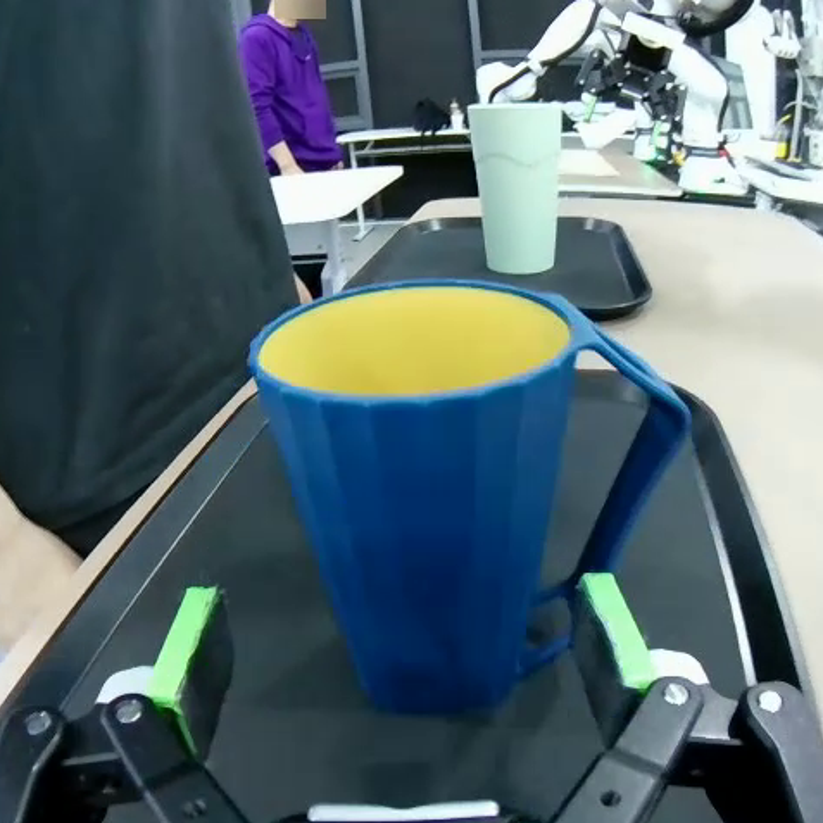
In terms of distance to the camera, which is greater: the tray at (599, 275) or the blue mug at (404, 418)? tray
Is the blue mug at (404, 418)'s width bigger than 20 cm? no
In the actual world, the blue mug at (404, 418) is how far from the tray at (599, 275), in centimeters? 49.3
